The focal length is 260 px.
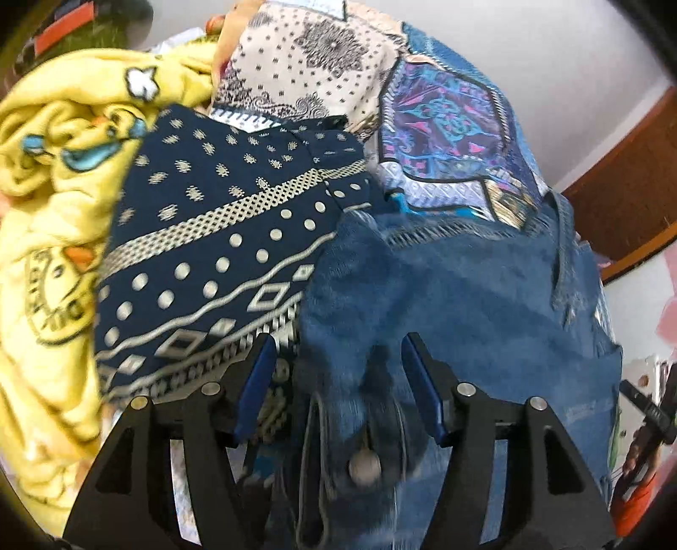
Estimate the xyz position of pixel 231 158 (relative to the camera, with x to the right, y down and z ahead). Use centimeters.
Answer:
(-8.0, -8.5, 16.8)

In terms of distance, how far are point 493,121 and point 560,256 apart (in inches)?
10.36

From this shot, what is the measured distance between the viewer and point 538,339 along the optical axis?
0.169m

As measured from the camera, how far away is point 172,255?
0.412 ft

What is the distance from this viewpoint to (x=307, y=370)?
125 mm

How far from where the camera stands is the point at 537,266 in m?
0.175

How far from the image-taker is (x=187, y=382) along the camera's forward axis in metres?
0.111

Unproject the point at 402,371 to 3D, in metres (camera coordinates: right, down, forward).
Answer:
(0.034, 0.054, 0.132)

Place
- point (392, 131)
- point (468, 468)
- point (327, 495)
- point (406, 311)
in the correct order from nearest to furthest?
point (468, 468)
point (327, 495)
point (406, 311)
point (392, 131)

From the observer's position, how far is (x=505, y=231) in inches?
7.00

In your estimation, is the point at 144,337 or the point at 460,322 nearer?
the point at 144,337

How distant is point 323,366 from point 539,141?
2013 mm

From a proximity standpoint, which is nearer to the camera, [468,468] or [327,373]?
[468,468]

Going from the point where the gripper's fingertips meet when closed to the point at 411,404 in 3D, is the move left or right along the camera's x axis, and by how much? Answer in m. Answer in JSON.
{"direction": "right", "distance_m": 0.038}

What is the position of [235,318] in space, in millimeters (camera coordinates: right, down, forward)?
(-59, 26, 139)

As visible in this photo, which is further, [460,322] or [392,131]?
[392,131]

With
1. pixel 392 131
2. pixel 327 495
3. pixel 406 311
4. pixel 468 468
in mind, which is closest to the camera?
pixel 468 468

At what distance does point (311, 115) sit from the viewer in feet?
0.874

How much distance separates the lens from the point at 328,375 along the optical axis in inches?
4.92

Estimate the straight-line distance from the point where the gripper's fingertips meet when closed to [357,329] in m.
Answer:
0.013

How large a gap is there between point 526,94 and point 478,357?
1667 millimetres

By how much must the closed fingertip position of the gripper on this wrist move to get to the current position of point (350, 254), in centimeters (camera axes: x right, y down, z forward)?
(0.6, -4.4, 0.6)

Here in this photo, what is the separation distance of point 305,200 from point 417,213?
0.272ft

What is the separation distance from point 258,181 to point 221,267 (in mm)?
70

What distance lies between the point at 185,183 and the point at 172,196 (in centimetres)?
1.3

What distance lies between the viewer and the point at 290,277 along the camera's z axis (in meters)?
0.162

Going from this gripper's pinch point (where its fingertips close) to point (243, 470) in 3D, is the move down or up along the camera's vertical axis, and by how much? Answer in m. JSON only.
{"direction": "down", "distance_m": 0.097}
